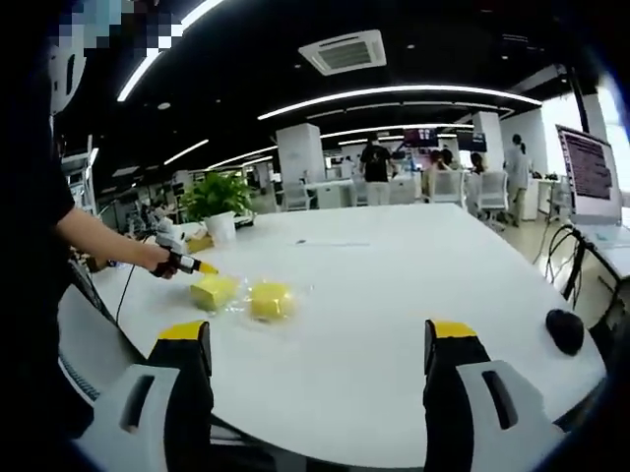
less depth (the big white round table at (394,295) vs the white pot at (222,230)) = The big white round table
distance from camera to the rounder yellow block at (269,300) = 0.336m
the squarer yellow block at (214,290) camera range = 0.387m
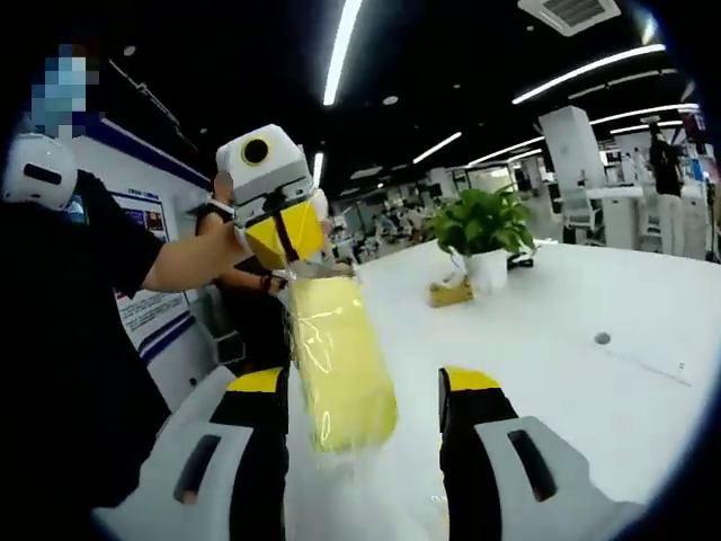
less depth (point (197,306) vs the potted plant at (484,242)) = The potted plant at (484,242)
distance from camera to point (394,299) = 0.894m
point (256,228) camera range = 0.131m
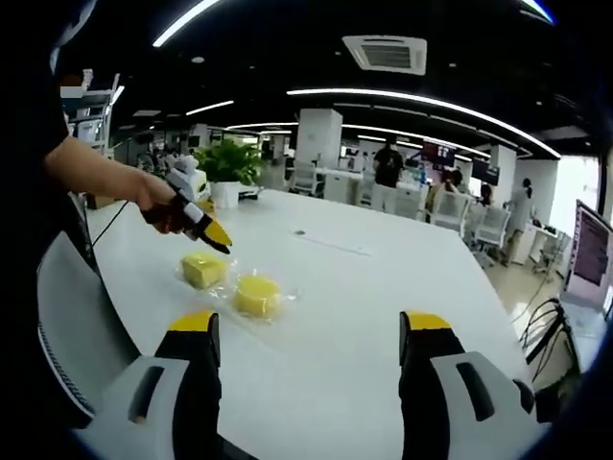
less depth (the white pillar at (318,138) vs the potted plant at (227,164)) = The potted plant
distance from camera to the broad white counter at (384,287) = 0.437m
point (230,273) camera range = 0.440m
